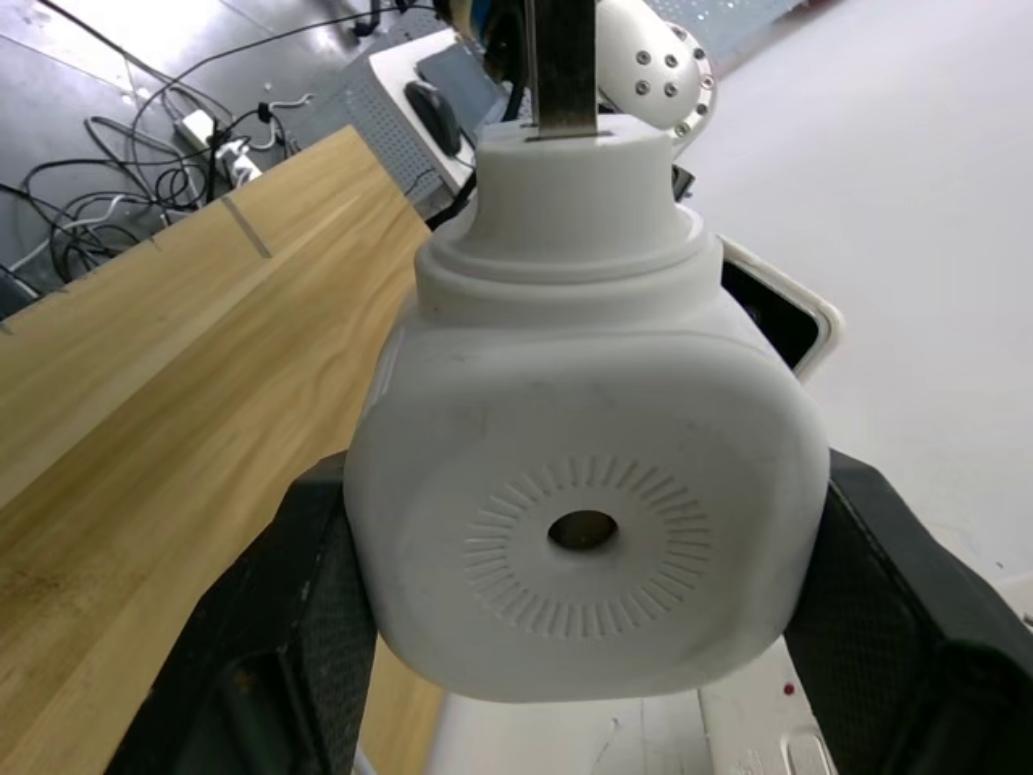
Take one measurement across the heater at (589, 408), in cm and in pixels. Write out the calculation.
True size ~ 5.0 cm
Endpoints: (358, 421), (808, 397)
Apparent size = sqrt((808 - 358)**2 + (421 - 397)**2) = 451 px
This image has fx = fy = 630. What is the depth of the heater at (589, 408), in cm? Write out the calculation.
Distance = focal length * true size / apparent size = 630 * 5.0 / 451 = 7.0 cm
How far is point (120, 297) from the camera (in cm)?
32.0
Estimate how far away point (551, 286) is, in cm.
6.8
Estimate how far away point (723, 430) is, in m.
0.068
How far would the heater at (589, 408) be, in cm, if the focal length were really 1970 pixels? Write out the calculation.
Distance = focal length * true size / apparent size = 1970 * 5.0 / 451 = 21.8 cm
